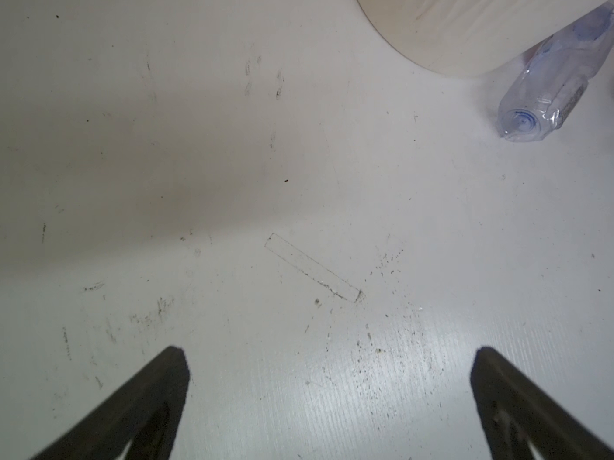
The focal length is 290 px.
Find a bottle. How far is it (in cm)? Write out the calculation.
Pixel: (539, 101)
Opposite edges: (535, 54), (584, 89)
Size in the image = sqrt((584 - 535)**2 + (89 - 54)**2) = 60 px
Real size ~ 5.6 cm
Depth = focal length * real size / size in the image = 290 * 5.6 / 60 = 27.1 cm
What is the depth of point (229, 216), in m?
0.22
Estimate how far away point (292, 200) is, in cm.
23.0
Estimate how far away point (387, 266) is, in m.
0.24
